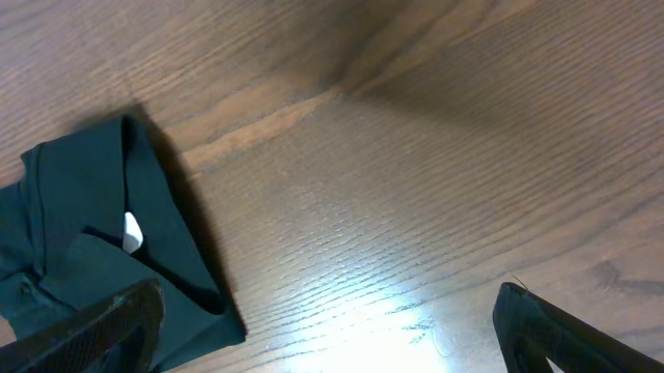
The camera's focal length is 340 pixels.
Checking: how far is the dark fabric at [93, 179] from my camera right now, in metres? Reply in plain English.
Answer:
Roughly 0.248 metres.
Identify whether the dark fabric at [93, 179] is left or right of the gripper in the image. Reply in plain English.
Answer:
Left for the dark fabric at [93, 179].
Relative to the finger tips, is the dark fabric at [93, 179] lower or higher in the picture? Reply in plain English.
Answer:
The dark fabric at [93, 179] is higher in the picture.
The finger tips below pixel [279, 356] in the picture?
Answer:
No.
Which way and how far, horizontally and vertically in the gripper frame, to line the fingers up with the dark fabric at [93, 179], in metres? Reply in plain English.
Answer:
You'd move 0.175 metres to the left and 0.028 metres down.
